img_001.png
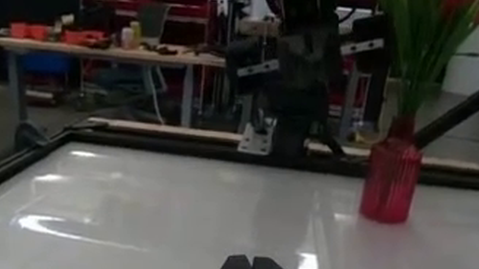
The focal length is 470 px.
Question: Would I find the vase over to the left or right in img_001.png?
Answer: Right

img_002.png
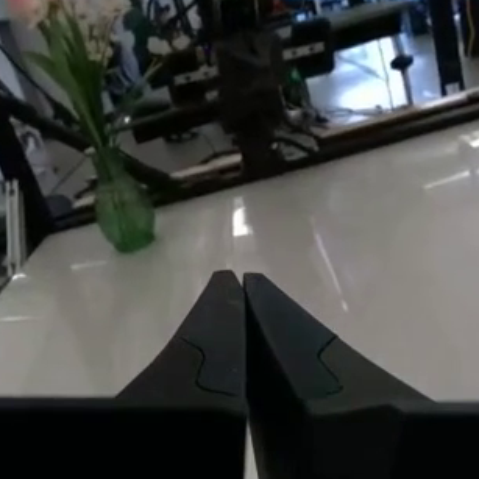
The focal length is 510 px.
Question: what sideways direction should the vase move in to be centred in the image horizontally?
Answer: Right

